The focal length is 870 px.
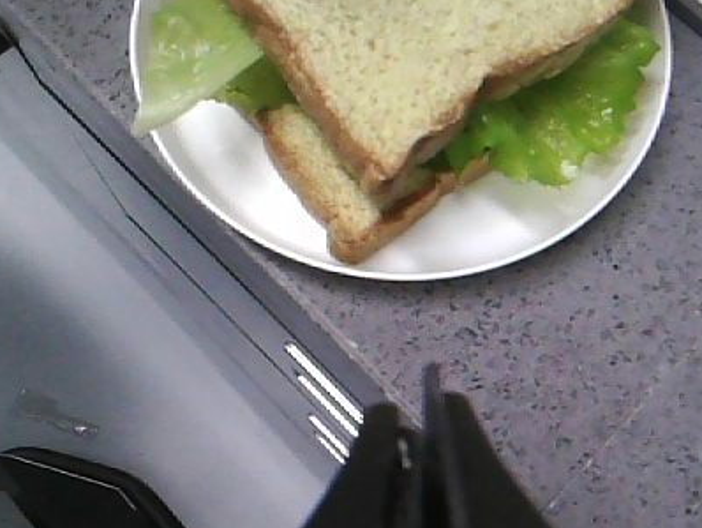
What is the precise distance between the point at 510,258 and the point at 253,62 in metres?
0.098

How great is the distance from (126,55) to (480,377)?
0.556 ft

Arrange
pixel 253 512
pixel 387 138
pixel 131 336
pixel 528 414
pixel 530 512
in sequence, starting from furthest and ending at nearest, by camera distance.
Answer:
pixel 131 336 → pixel 253 512 → pixel 528 414 → pixel 387 138 → pixel 530 512

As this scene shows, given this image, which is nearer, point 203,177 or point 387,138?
point 387,138

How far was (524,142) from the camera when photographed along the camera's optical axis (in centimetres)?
25.1

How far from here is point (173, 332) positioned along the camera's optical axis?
1.162 meters

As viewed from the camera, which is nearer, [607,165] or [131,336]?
[607,165]

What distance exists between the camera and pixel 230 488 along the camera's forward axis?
109.3 centimetres

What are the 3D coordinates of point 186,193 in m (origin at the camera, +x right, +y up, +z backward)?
(-0.056, 0.024, -0.299)

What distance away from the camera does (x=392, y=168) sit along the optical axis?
0.749 feet

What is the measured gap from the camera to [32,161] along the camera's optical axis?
1.249 metres

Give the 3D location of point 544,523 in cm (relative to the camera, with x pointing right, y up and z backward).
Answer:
(1.8, -2.4, -8.2)

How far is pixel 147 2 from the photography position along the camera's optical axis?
0.303m

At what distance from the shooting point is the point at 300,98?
234mm

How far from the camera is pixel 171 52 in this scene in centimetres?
25.4

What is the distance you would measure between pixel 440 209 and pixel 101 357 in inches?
36.96

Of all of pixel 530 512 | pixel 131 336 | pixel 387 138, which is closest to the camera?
pixel 530 512

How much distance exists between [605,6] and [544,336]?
0.103m

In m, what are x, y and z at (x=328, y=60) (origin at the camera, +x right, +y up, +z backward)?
(-0.006, 0.052, -0.223)

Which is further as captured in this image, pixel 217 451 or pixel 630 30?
pixel 217 451

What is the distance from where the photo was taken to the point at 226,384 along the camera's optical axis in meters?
1.137

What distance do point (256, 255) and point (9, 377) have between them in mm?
949

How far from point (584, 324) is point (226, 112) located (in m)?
0.141
